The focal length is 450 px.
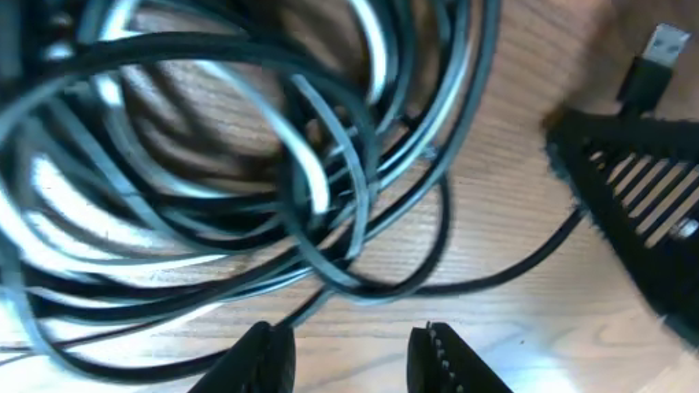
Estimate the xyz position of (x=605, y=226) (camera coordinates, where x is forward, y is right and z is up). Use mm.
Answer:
(145, 84, -10)

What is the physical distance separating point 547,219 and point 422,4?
15.4 centimetres

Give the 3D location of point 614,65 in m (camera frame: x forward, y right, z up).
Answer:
(0.179, 0.108, 0.054)

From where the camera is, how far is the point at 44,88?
91 mm

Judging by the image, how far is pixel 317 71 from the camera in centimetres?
11.0

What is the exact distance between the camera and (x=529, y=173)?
20.3 centimetres

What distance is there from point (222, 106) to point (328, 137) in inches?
1.23

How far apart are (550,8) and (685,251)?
0.086 meters

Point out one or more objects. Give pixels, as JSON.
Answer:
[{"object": "cables", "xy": [185, 149]}]

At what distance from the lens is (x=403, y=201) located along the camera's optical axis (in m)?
0.163

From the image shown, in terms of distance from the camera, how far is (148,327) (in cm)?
16.3

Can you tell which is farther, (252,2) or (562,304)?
(562,304)

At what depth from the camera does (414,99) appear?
0.146 meters

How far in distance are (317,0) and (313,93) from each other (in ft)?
0.078

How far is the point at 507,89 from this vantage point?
162mm

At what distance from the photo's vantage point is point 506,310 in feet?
0.956

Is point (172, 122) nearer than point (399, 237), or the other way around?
point (172, 122)

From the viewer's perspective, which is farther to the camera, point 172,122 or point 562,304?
point 562,304
